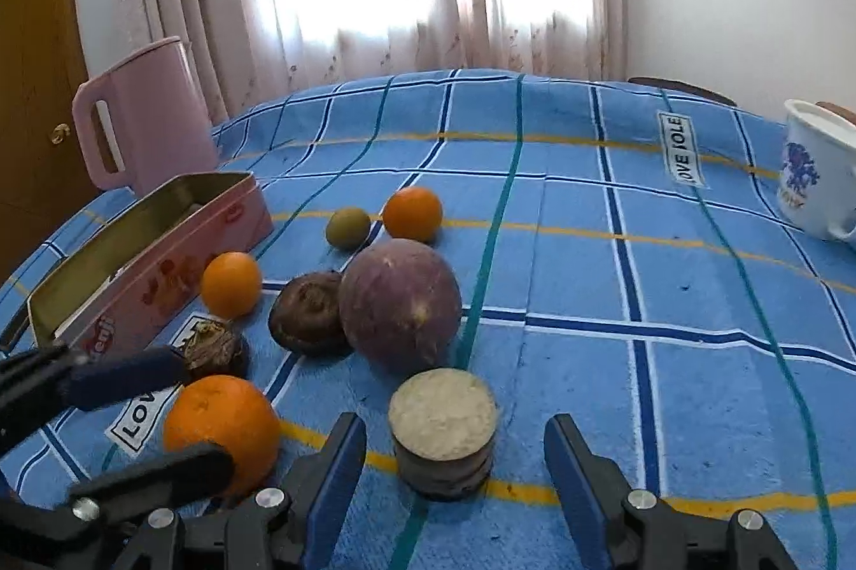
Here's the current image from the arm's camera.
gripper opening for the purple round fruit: 4.6 centimetres
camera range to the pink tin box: 17.0 centimetres
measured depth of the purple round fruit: 13.1 centimetres
